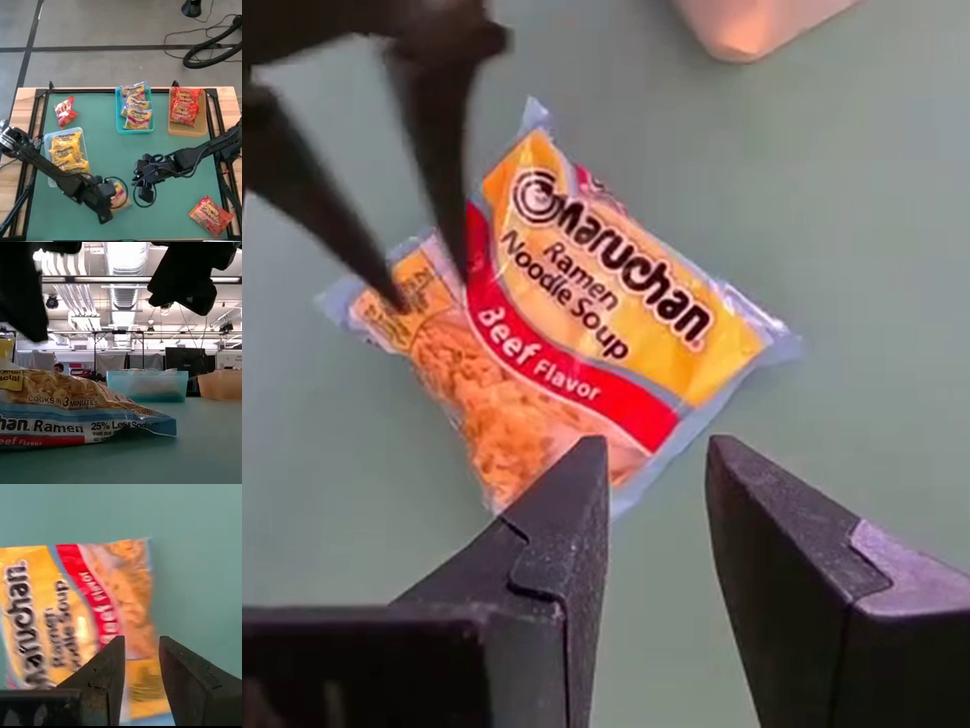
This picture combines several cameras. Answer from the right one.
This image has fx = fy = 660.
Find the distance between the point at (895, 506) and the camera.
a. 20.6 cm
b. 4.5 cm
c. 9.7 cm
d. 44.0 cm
a
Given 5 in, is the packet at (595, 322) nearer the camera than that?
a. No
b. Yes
a
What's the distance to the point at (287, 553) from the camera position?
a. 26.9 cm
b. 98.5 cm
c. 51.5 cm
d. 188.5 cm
a
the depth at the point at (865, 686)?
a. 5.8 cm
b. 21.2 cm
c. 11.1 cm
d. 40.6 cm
a
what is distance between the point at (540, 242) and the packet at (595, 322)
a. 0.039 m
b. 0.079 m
a
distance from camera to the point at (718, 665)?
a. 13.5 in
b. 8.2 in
b
